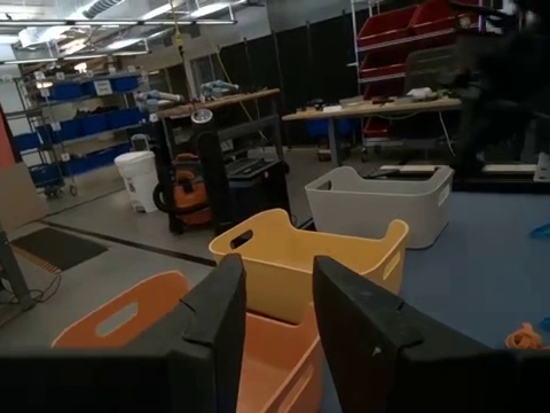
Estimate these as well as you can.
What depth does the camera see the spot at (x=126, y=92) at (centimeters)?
Around 493.5 cm
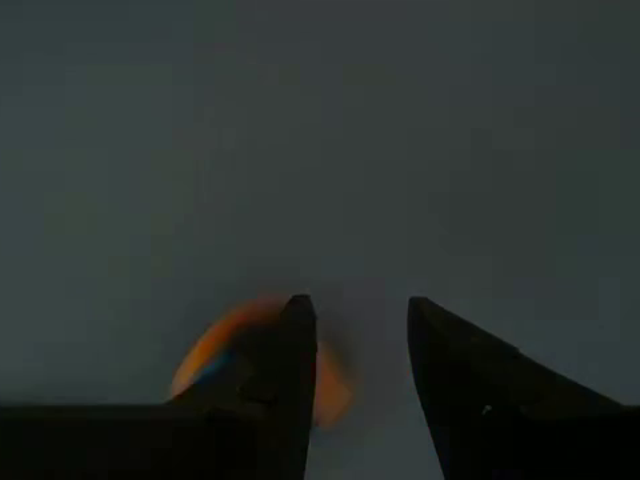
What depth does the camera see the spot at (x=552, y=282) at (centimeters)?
Around 13.2 cm
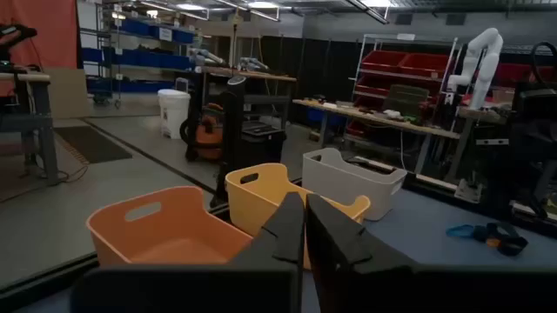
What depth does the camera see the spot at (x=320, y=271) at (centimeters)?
Around 8.6 cm
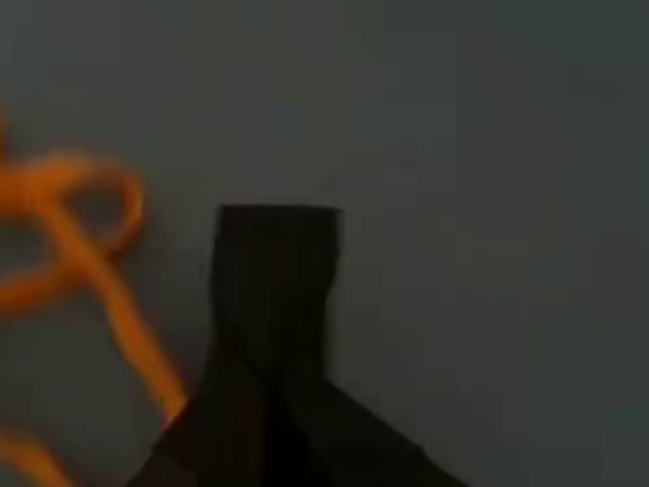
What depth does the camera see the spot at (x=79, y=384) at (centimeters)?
Around 12.9 cm
